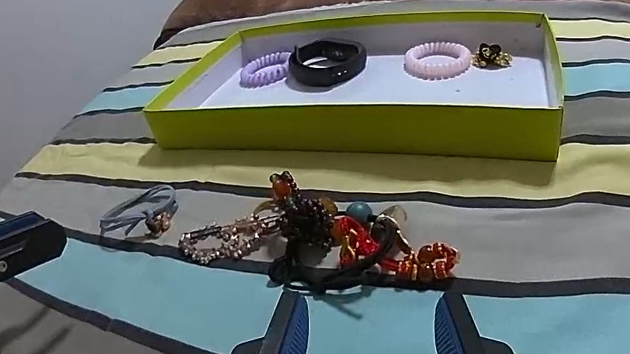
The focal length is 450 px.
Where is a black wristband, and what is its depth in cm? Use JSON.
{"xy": [344, 59], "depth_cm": 35.2}
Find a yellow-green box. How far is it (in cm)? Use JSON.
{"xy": [485, 111], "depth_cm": 21.6}
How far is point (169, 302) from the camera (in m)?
0.20
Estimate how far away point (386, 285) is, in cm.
18.5
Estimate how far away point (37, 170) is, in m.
0.33
